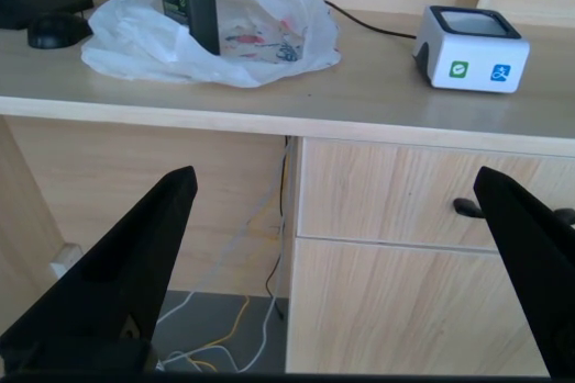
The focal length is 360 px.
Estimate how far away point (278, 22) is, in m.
0.51
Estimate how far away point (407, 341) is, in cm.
53.9
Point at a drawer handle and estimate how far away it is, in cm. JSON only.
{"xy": [467, 209], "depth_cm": 37.1}
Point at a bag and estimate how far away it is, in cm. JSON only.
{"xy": [279, 31], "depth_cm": 49.3}
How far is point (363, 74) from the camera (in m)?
0.41
